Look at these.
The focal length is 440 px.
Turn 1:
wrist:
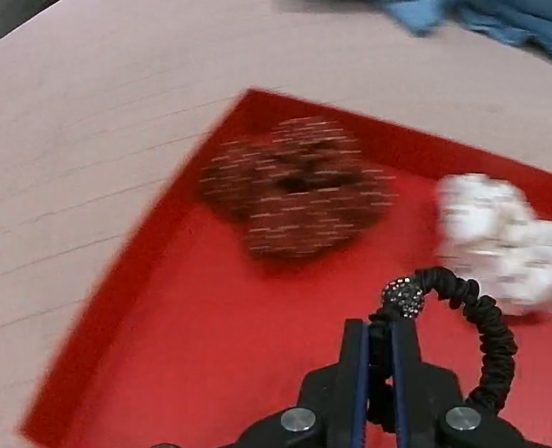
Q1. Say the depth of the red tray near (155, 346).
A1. 19.6cm

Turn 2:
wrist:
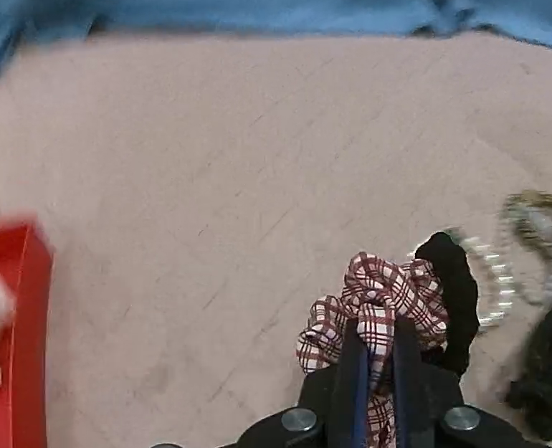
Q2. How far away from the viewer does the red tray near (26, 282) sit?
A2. 22.3cm

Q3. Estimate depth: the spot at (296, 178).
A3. 30.2cm

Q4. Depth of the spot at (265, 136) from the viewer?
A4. 32.9cm

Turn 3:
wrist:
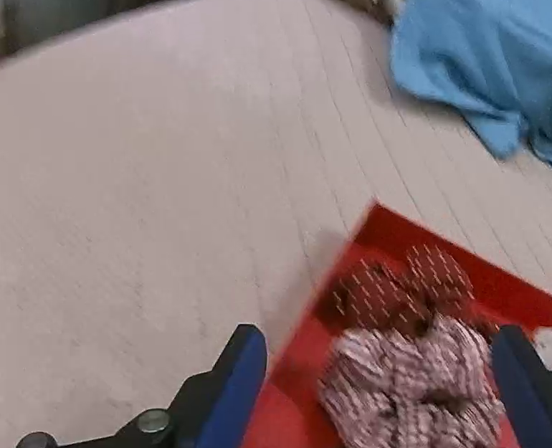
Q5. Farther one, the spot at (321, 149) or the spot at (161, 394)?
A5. the spot at (321, 149)

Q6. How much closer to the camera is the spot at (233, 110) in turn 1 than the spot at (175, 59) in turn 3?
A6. 18.4cm

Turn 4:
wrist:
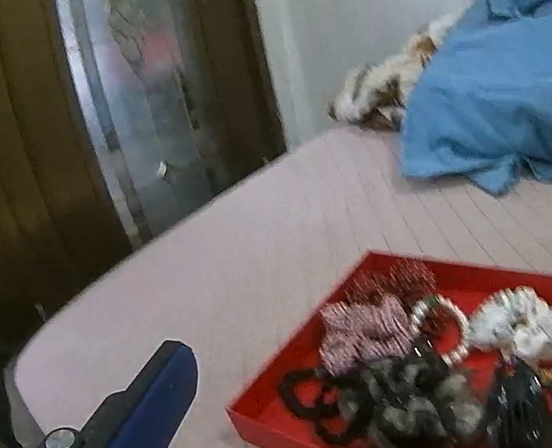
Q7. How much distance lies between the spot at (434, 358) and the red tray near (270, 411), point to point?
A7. 14.0cm

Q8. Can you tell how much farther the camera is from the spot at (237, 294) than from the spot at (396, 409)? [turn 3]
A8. 7.5cm

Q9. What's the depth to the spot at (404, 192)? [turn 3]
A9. 35.8cm

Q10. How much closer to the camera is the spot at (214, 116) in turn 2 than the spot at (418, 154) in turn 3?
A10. 6.0cm

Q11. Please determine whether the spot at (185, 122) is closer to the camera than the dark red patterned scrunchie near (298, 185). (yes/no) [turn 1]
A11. no

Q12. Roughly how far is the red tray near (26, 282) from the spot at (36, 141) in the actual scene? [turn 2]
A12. 16.8cm

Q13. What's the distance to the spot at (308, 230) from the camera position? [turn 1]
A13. 21.5cm

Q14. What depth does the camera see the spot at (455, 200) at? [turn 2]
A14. 28.7cm

